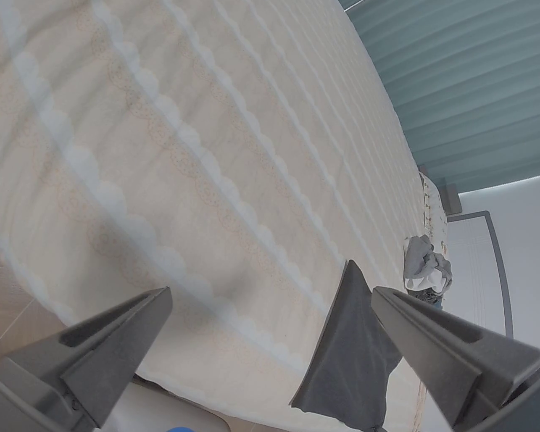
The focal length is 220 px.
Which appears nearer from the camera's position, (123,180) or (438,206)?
(123,180)

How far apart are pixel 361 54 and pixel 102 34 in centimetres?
102.9

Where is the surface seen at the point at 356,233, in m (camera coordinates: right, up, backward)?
(0.149, -0.032, -0.361)

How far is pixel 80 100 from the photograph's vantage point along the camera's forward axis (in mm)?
101

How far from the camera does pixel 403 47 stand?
3.394 feet

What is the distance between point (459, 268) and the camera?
1.09 metres

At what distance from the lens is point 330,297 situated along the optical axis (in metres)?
0.28

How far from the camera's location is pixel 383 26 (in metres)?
0.99

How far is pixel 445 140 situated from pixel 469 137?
0.634 feet

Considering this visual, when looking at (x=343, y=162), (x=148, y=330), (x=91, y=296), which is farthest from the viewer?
(x=343, y=162)

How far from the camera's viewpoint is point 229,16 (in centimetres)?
20.3

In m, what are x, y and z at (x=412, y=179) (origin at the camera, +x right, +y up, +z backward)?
(0.724, 0.170, -0.979)

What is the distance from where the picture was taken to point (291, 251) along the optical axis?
0.23 m

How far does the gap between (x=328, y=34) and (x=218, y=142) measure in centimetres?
56.4

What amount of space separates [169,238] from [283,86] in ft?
0.79

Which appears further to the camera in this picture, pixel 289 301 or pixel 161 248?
pixel 289 301

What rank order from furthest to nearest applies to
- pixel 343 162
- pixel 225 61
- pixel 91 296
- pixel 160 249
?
1. pixel 343 162
2. pixel 225 61
3. pixel 160 249
4. pixel 91 296

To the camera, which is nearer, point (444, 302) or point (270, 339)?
point (270, 339)

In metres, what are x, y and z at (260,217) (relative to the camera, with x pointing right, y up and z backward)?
(-0.009, -0.002, -0.206)

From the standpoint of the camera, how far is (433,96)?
115.7cm

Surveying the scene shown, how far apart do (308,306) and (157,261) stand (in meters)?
0.18

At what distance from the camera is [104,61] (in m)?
0.11

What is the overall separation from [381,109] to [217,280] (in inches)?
35.62
